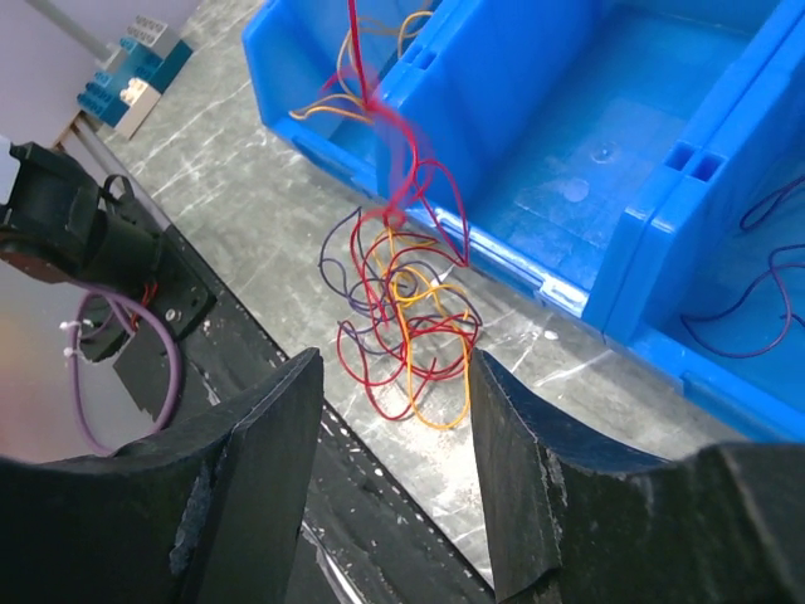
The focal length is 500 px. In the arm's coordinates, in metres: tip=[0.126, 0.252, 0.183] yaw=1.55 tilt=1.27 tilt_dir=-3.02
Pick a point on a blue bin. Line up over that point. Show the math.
Blue bin: at (756, 399)
Where the gripper would land: (526, 424)
Offset right in the picture ≈ 0.110 m
Offset up in the picture ≈ 0.000 m
Picture right, in the arm's axes = (cos(yaw), sin(yaw)) = (cos(1.55), sin(1.55)) = (0.021, 1.000)
Picture up, in the arm's axes = (-sin(yaw), cos(yaw)) = (-1.000, 0.021)
Move = offset right × picture right + offset up × picture up = 0.110 × (0.021, 1.000) + 0.000 × (-1.000, 0.021) = (0.002, 0.110) m
Target = tip + move = (0.126, 0.252) + (0.002, 0.110) = (0.128, 0.362) m
Length of the move = √(0.002² + 0.110²) = 0.110 m
Lined up before the move (within 0.02 m)? 0.110 ≥ 0.02, so no
